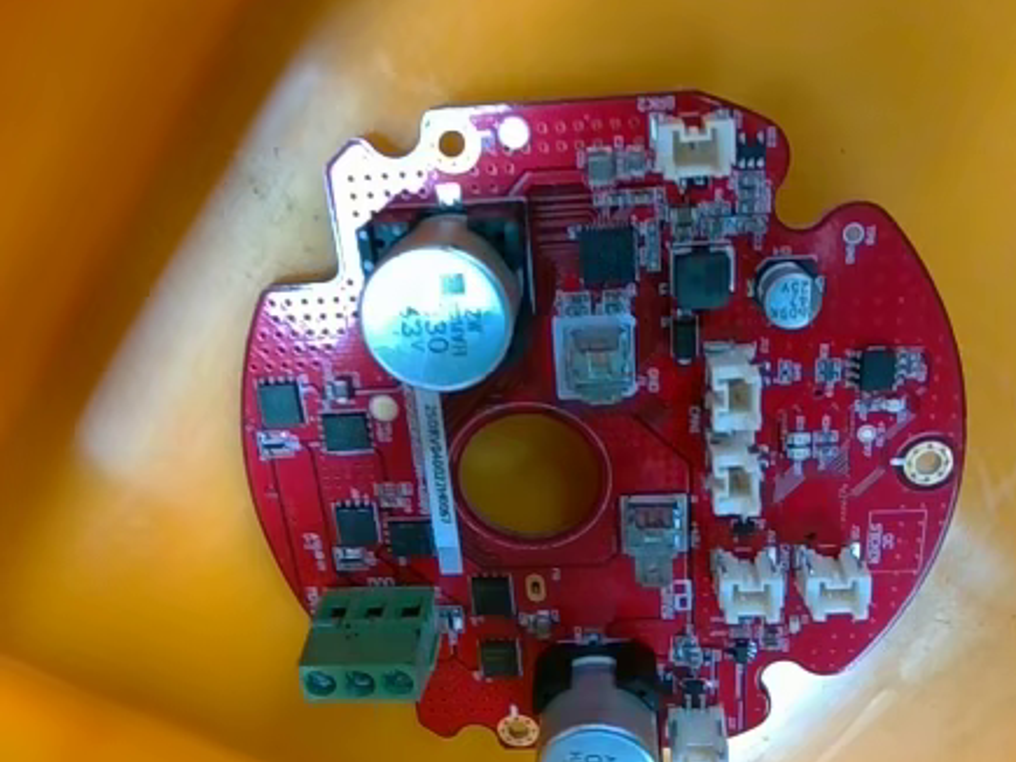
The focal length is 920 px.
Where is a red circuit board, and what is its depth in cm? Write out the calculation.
Position in the image: (846, 459)
Edge pixels: (243, 417), (963, 411)
Size in pixels = sqrt((963 - 243)^2 + (417 - 411)^2) = 720 px
Actual size: about 9.0 cm
Distance = focal length * actual size / size in pixels = 920 * 9.0 / 720 = 11.5 cm
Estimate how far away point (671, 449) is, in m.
0.12
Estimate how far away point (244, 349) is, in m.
0.12
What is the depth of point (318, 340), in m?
0.11
